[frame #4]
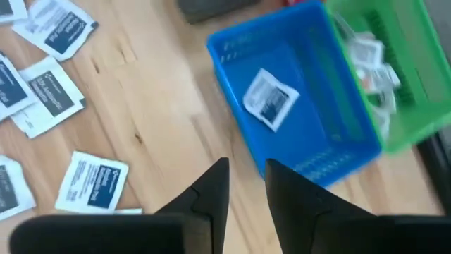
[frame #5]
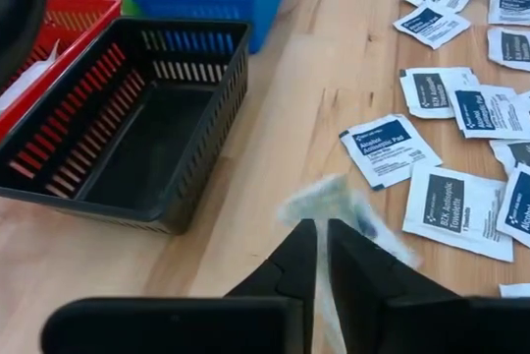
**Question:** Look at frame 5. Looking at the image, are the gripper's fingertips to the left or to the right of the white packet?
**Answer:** Left

